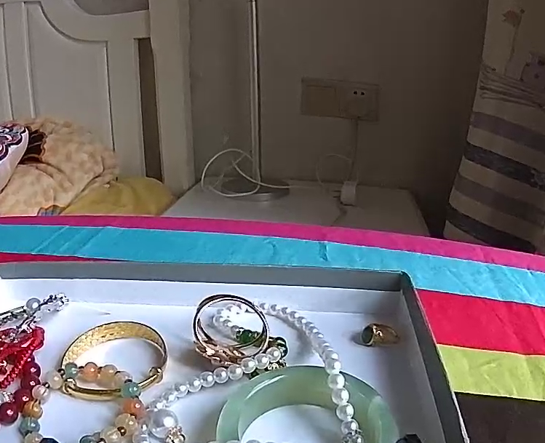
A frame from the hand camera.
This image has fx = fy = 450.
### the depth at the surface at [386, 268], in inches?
13.8

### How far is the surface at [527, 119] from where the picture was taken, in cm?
64.3

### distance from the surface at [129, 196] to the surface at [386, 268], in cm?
72.7

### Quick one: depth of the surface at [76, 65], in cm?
102.0

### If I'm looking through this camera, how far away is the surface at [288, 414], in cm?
19.6

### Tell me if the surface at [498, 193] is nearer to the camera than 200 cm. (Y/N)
Y

